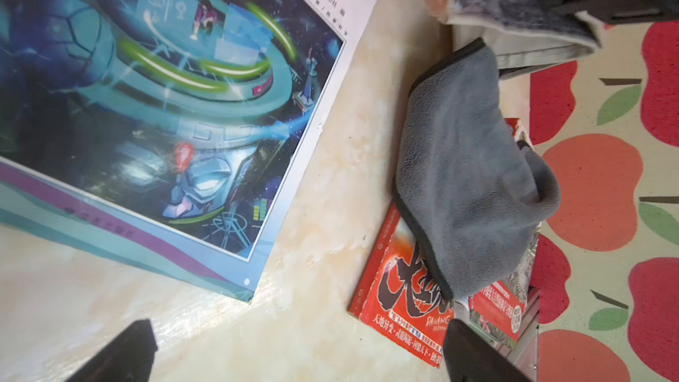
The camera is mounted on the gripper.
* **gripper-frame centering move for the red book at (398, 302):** 0.09 m right, 0.14 m down
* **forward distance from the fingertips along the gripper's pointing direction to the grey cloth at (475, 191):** 0.21 m
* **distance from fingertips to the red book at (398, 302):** 0.21 m
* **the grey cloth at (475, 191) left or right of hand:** right
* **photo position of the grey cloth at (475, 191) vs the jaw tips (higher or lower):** higher
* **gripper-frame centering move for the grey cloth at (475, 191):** 0.19 m right, 0.08 m down
